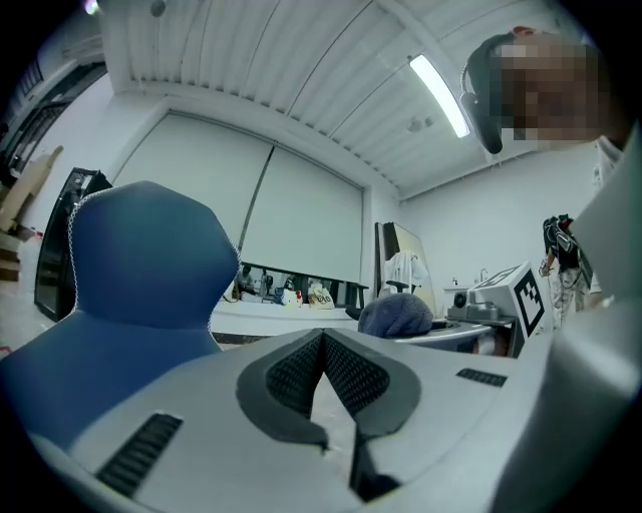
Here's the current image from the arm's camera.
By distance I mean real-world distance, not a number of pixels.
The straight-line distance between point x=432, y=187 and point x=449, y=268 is 1.57 m.
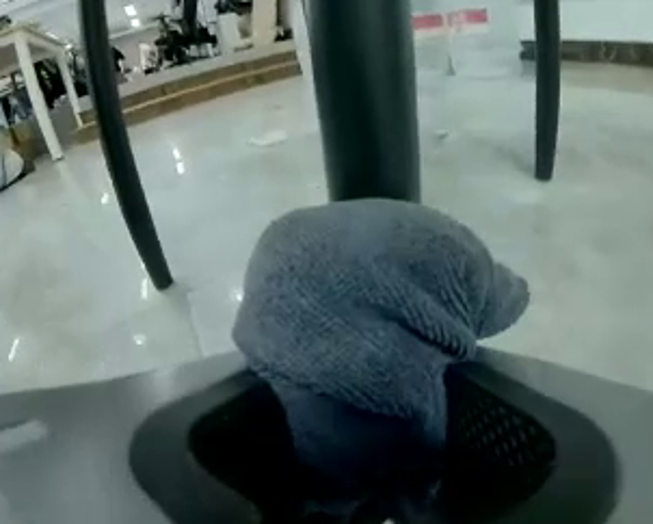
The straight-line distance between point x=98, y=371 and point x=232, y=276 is 0.16 m.
